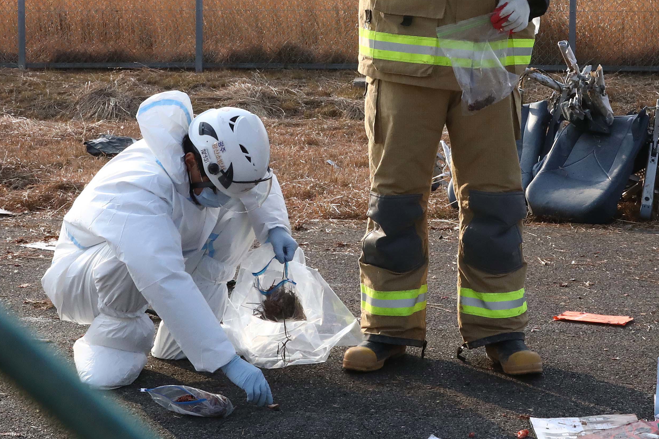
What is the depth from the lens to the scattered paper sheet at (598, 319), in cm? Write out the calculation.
Edge pixels: (553, 316), (630, 322)
Physical span across the line of sight ≈ 31.3 cm
Apparent span = √((630 - 553)² + (322 - 316)²) = 77 px
Focal length ≈ 1220 px
Depth = focal length × physical span / apparent span = 1220 × 31.3 / 77 = 495.9 cm
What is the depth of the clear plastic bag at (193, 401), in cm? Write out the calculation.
Edge pixels: (143, 391), (233, 403)
Physical span across the line of sight ≈ 28.7 cm
Apparent span = √((233 - 143)² + (403 - 391)²) = 91 px
Depth = focal length × physical span / apparent span = 1220 × 28.7 / 91 = 384.8 cm
